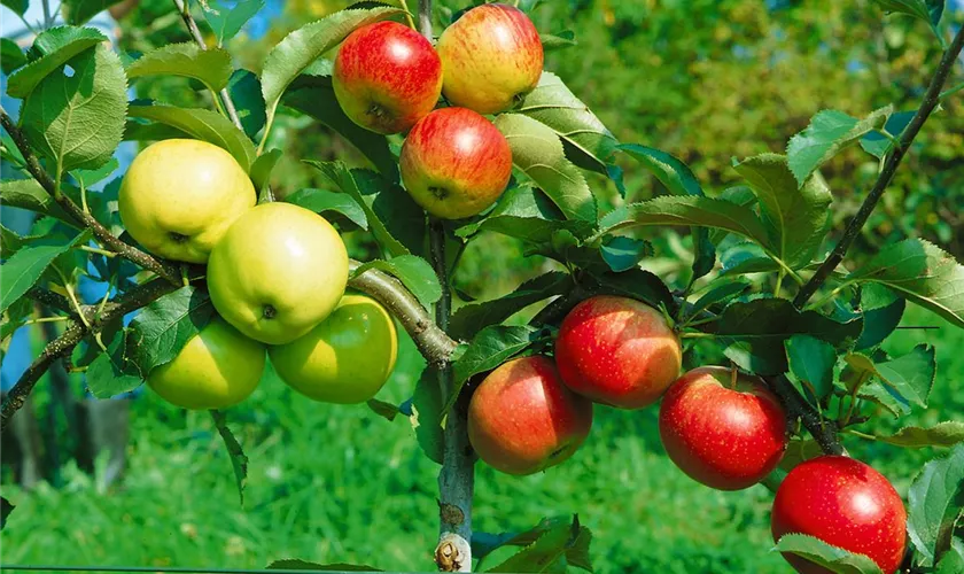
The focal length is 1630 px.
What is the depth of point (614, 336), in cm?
87.0
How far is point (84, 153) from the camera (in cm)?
85.2
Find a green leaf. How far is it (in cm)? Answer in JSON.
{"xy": [686, 216], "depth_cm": 84.6}
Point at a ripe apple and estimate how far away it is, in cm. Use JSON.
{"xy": [278, 272], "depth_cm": 84.0}
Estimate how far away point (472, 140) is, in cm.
90.4
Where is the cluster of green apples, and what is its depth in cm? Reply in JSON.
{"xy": [254, 284], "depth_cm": 83.7}
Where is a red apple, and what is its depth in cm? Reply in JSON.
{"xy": [527, 417], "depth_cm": 90.3}
